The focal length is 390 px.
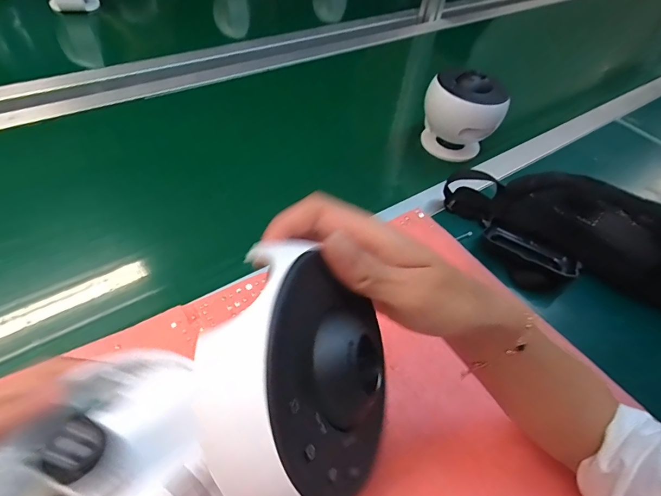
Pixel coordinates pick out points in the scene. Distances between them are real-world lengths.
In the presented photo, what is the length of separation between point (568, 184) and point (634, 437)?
31.7 centimetres

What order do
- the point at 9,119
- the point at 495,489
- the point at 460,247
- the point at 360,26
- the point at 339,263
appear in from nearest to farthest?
the point at 339,263 → the point at 495,489 → the point at 460,247 → the point at 9,119 → the point at 360,26

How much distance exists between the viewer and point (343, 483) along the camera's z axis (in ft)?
0.509

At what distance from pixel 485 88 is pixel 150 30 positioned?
1.128 metres

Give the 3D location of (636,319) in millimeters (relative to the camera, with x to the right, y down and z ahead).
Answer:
(349, 82, 448)

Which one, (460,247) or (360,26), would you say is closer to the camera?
(460,247)

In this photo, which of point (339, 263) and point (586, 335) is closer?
point (339, 263)

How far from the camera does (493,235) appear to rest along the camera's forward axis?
501 mm

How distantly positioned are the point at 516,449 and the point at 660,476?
0.107 metres

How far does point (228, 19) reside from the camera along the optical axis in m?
1.078

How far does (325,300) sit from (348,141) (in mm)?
1197

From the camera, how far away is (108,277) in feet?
1.380

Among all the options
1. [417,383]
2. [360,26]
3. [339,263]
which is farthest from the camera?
[360,26]

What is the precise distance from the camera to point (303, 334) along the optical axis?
0.151m

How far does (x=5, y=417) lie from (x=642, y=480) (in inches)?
14.15

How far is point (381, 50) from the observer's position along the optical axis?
1.133 metres

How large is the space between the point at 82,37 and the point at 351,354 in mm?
1016

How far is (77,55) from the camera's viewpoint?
0.869m

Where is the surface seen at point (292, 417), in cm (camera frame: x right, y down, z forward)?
(-1.3, 5.8, 13.5)

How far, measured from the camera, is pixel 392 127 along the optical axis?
124.0 centimetres

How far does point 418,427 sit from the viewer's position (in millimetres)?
344

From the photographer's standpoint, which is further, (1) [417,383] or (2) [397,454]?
(1) [417,383]

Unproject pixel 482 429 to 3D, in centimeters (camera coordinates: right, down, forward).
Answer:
(13.3, 15.9, 34.4)
